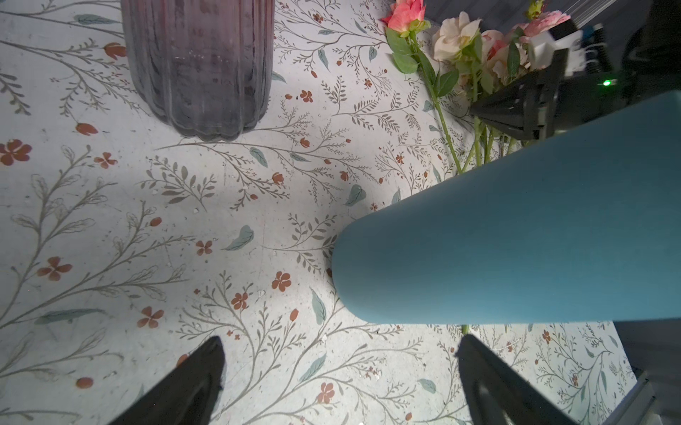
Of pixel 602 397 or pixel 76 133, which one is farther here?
pixel 602 397

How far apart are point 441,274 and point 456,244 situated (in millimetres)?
19

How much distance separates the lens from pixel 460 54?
0.427 metres

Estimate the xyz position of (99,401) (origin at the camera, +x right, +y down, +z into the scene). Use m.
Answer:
(-0.145, 0.107, 0.143)

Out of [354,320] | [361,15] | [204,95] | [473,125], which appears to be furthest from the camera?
[473,125]

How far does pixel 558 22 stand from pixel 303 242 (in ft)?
1.727

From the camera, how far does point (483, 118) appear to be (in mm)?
349

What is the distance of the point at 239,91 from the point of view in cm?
17.1

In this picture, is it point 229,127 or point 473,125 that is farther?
point 473,125

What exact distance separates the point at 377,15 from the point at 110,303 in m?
0.486

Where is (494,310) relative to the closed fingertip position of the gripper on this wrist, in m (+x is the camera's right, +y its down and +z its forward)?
(0.076, -0.005, 0.023)

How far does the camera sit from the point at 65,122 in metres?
0.173

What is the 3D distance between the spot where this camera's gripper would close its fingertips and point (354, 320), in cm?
14.4

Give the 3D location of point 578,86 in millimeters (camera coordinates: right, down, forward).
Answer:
(265, -131, 265)

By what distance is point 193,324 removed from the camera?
174 mm

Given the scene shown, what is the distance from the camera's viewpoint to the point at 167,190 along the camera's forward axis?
19.0 cm

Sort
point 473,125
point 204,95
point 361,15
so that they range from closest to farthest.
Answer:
1. point 204,95
2. point 361,15
3. point 473,125

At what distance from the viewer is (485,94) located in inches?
17.68

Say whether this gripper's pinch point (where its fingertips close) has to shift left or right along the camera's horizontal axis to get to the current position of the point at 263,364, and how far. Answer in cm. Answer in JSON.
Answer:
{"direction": "left", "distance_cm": 6.1}

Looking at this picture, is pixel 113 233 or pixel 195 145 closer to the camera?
pixel 113 233

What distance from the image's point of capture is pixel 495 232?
103mm

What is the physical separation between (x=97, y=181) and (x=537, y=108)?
42.8 cm

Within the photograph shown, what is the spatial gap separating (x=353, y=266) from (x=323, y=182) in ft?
0.333

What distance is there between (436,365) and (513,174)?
0.763 feet

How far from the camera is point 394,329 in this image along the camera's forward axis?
0.248 m

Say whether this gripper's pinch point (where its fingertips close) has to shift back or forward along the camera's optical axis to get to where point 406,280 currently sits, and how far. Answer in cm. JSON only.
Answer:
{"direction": "forward", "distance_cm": 5.2}

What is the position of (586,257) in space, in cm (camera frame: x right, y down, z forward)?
(8.4, 1.4, 8.1)
